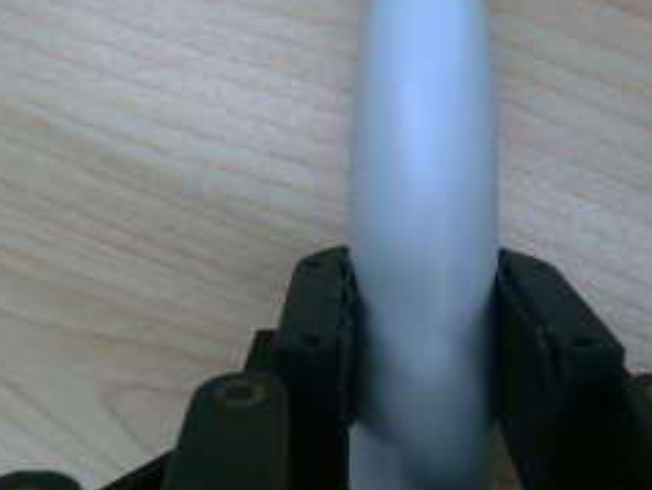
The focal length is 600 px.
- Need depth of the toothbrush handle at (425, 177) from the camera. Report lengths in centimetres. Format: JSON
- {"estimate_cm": 8.2}
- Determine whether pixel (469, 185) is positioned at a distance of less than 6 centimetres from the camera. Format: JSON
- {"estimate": false}
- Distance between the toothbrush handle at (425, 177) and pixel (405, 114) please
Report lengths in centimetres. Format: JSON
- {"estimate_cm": 0.9}
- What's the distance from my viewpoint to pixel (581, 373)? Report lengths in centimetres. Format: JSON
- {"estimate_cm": 6.8}
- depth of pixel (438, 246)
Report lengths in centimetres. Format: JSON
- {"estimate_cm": 8.2}
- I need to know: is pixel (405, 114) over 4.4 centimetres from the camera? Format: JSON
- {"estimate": true}
